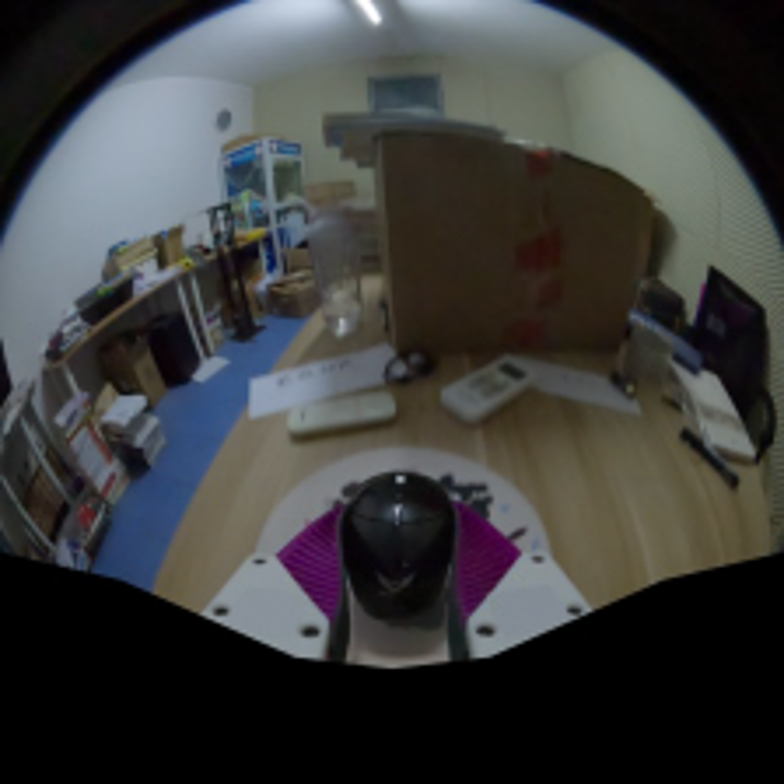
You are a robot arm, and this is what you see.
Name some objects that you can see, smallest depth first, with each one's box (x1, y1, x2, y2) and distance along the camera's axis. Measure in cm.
white remote control: [287, 392, 396, 438]; 33.0 cm
white remote control: [441, 357, 532, 424]; 33.1 cm
large cardboard box: [374, 130, 654, 354]; 33.9 cm
white paper sheet: [518, 357, 640, 416]; 37.8 cm
white paper sheet: [248, 343, 396, 420]; 42.0 cm
clear plastic bottle: [308, 206, 364, 336]; 43.0 cm
small cardboard box: [154, 224, 186, 270]; 163.2 cm
small cardboard box: [266, 270, 318, 318]; 244.6 cm
small cardboard box: [304, 182, 357, 206]; 250.7 cm
small cardboard box: [287, 248, 312, 273]; 288.1 cm

